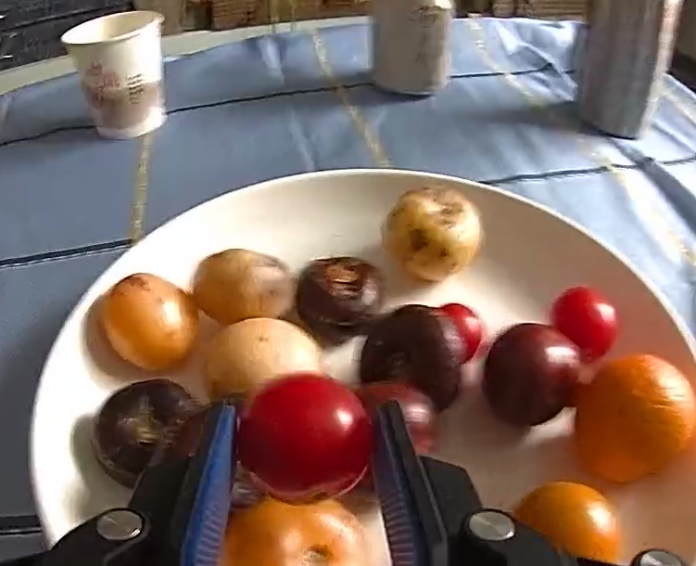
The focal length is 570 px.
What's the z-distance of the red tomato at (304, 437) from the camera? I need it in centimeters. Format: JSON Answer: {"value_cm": 10.9}
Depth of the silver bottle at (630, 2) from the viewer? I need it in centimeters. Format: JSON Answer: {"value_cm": 34.1}
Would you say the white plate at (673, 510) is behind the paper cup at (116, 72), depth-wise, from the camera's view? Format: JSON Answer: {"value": false}
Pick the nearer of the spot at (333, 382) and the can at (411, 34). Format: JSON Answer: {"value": "spot at (333, 382)"}
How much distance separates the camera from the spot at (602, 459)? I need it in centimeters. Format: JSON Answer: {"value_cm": 17.4}
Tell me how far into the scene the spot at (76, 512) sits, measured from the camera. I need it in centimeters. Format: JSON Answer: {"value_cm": 15.6}
